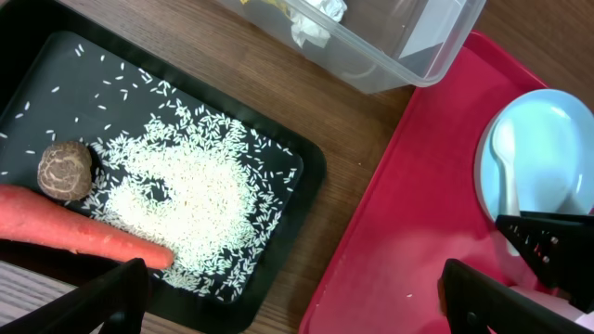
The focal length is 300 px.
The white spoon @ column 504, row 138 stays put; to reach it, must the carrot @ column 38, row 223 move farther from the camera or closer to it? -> Farther
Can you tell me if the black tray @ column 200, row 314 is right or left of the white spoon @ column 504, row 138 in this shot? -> Left
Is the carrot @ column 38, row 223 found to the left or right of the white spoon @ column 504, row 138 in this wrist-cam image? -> Left
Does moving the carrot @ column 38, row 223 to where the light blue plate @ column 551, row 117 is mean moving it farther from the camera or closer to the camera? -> Farther
